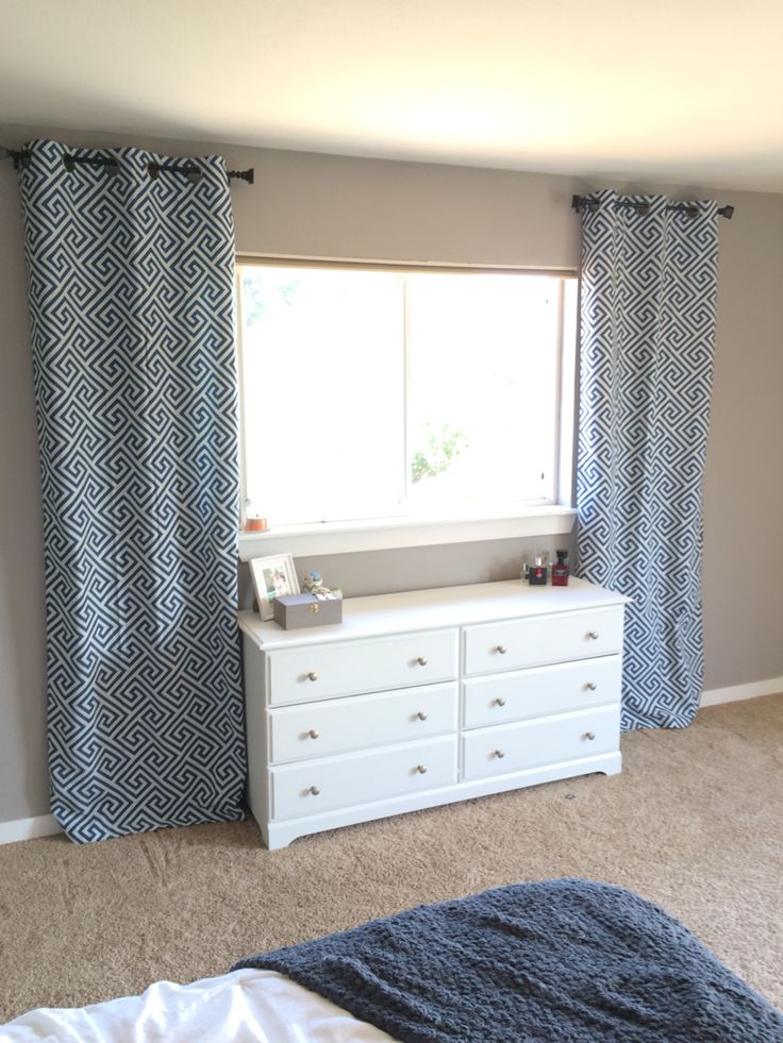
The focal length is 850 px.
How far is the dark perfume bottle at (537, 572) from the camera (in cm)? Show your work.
Opposite edges: (537, 556), (537, 585)
Real size: about 12.1 cm
Size in pixels = 585 - 556 = 29 px
Distance = focal length * real size / size in pixels = 850 * 12.1 / 29 = 354.7 cm
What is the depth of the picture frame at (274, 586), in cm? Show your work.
Opposite edges: (257, 557), (270, 620)
Real size: about 22.7 cm
Size in pixels = sqrt((270 - 257)^2 + (620 - 557)^2) = 64 px
Distance = focal length * real size / size in pixels = 850 * 22.7 / 64 = 301.5 cm
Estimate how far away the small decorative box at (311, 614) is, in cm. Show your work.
Opposite edges: (273, 615), (342, 606)
Real size: about 23.8 cm
Size in pixels = sqrt((342 - 273)^2 + (615 - 606)^2) = 70 px
Distance = focal length * real size / size in pixels = 850 * 23.8 / 70 = 289.0 cm
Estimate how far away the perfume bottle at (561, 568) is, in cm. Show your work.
Opposite edges: (561, 549), (560, 586)
Real size: about 15.1 cm
Size in pixels = sqrt((561 - 560)^2 + (586 - 549)^2) = 37 px
Distance = focal length * real size / size in pixels = 850 * 15.1 / 37 = 346.9 cm
